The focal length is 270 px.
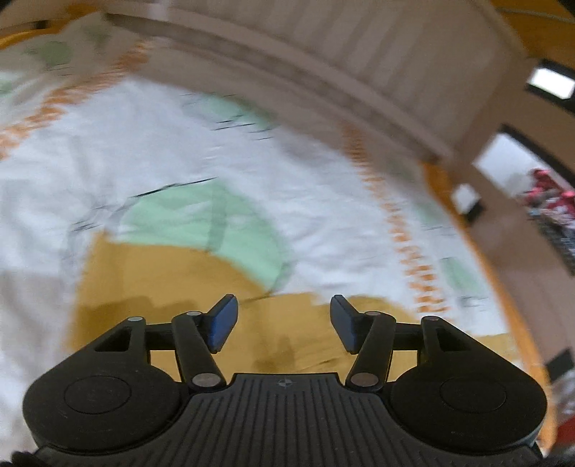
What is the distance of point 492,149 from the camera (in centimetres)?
96.3

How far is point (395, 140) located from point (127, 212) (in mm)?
1122

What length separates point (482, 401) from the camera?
0.138ft

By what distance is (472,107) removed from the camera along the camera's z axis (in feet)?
3.091

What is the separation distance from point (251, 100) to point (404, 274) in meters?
0.705

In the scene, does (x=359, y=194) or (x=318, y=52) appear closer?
(x=359, y=194)

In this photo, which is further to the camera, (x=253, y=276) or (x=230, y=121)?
(x=230, y=121)

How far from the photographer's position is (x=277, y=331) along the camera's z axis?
28.0cm

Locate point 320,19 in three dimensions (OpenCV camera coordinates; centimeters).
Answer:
(13.7, -85.5, 77.1)

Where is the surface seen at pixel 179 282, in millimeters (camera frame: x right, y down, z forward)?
(-113, 46, 267)

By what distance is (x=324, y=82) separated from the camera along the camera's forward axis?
37.28 inches

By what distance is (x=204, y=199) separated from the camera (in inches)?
15.26

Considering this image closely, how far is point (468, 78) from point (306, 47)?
2.513 ft

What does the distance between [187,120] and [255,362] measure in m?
0.528

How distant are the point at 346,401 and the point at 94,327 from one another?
0.226 meters

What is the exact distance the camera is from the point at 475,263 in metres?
0.676

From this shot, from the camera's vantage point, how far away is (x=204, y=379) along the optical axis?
0.060 meters

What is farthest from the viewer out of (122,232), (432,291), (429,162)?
(429,162)

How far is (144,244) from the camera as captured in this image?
28.2 cm

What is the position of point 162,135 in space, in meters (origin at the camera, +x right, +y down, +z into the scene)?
(-0.239, -0.204, 0.454)

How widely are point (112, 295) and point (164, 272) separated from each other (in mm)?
66

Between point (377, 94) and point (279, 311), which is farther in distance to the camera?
point (377, 94)

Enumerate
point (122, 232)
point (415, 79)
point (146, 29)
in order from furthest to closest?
1. point (415, 79)
2. point (146, 29)
3. point (122, 232)
